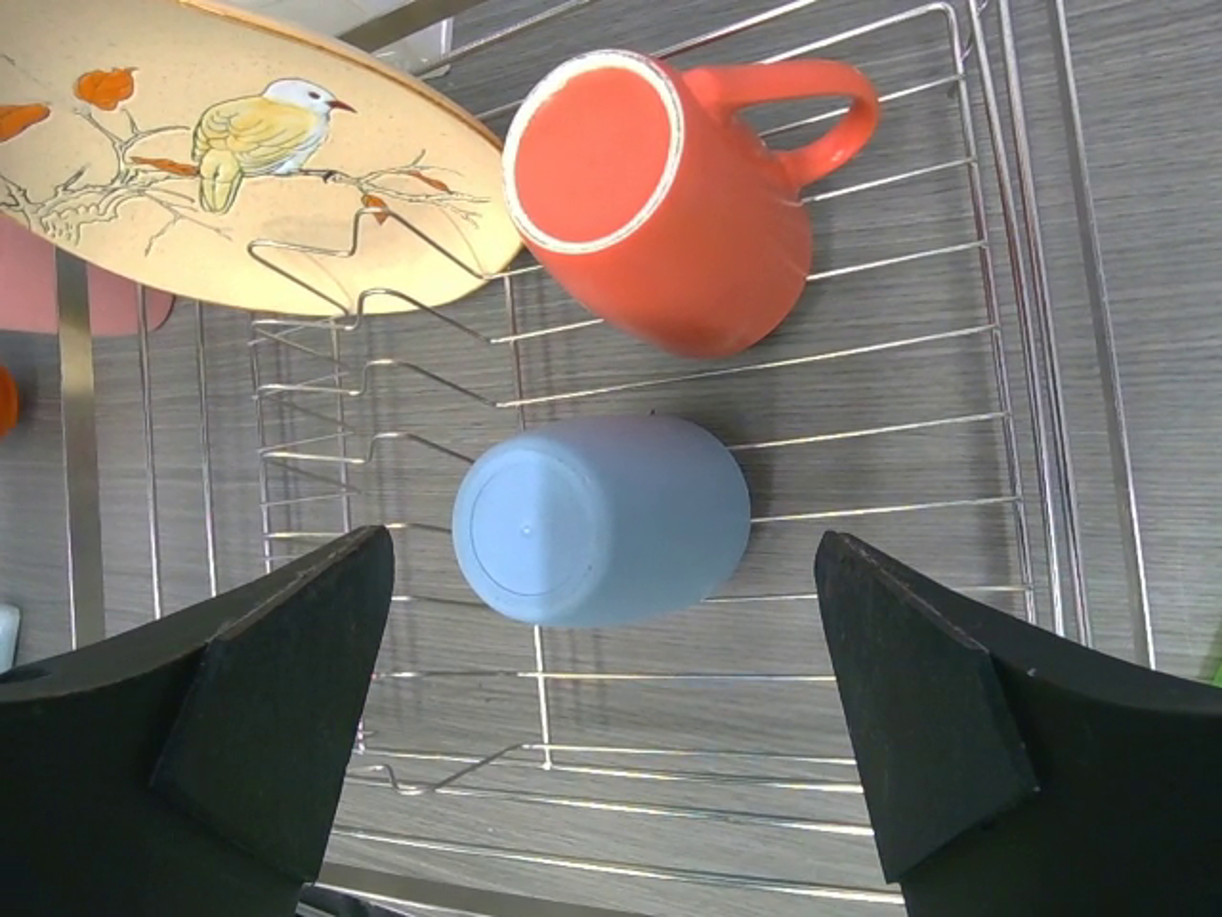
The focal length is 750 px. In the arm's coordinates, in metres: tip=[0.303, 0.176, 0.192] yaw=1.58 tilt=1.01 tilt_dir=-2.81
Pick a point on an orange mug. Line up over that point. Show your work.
Orange mug: pixel (655, 205)
Where the gripper would land: (799, 525)
Offset right in the image: about -0.006 m
Offset up in the image: about 0.086 m
Image right, in the arm's axes = (cos(yaw), sin(yaw)) = (cos(1.58), sin(1.58)) = (-0.009, 1.000)
Image up, in the arm's axes = (-sin(yaw), cos(yaw)) = (-1.000, -0.009)
Move = offset right * image right + offset up * image up = -0.006 * (-0.009, 1.000) + 0.086 * (-1.000, -0.009) = (-0.086, -0.007) m
Target = tip + move = (0.303, 0.176) + (-0.086, -0.007) = (0.217, 0.169) m
Distance to move = sqrt((-0.086)^2 + (-0.007)^2) = 0.086 m
Lined up to begin with (within 0.02 m)? 0.086 >= 0.02, so no
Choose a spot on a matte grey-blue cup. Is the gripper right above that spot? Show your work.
Matte grey-blue cup: pixel (592, 520)
Where the gripper would land: (799, 525)
Offset right in the image: about -0.024 m
Offset up in the image: about 0.004 m
Image right, in the arm's axes = (cos(yaw), sin(yaw)) = (cos(1.58), sin(1.58)) = (-0.009, 1.000)
Image up, in the arm's axes = (-sin(yaw), cos(yaw)) = (-1.000, -0.009)
Move = offset right * image right + offset up * image up = -0.024 * (-0.009, 1.000) + 0.004 * (-1.000, -0.009) = (-0.004, -0.024) m
Target = tip + move = (0.303, 0.176) + (-0.004, -0.024) = (0.299, 0.152) m
Distance to move = sqrt((-0.004)^2 + (-0.024)^2) = 0.024 m
Lined up (within 0.02 m)? 0.024 >= 0.02, so no
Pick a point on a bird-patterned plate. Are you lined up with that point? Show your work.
Bird-patterned plate: pixel (180, 132)
Where the gripper would land: (799, 525)
Offset right in the image: about -0.182 m
Offset up in the image: about 0.138 m
Image right, in the arm's axes = (cos(yaw), sin(yaw)) = (cos(1.58), sin(1.58)) = (-0.009, 1.000)
Image up, in the arm's axes = (-sin(yaw), cos(yaw)) = (-1.000, -0.009)
Move = offset right * image right + offset up * image up = -0.182 * (-0.009, 1.000) + 0.138 * (-1.000, -0.009) = (-0.136, -0.183) m
Target = tip + move = (0.303, 0.176) + (-0.136, -0.183) = (0.167, -0.007) m
Distance to move = sqrt((-0.136)^2 + (-0.183)^2) = 0.228 m
Lined up (within 0.02 m)? 0.228 >= 0.02, so no
